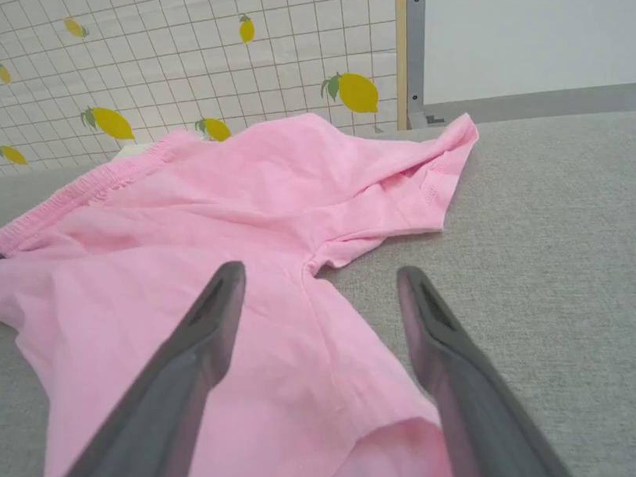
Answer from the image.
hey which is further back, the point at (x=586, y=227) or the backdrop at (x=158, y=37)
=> the backdrop at (x=158, y=37)
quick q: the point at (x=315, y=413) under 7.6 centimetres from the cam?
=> no
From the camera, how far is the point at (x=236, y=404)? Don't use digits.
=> sixteen centimetres
